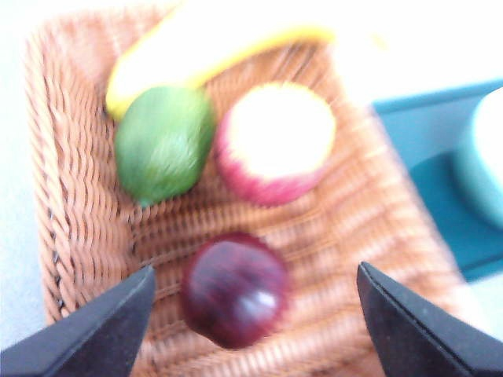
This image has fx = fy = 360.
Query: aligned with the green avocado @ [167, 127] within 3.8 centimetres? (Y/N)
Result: N
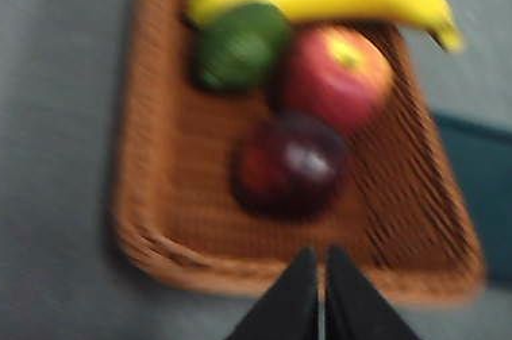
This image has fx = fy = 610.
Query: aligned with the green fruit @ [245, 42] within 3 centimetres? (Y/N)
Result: N
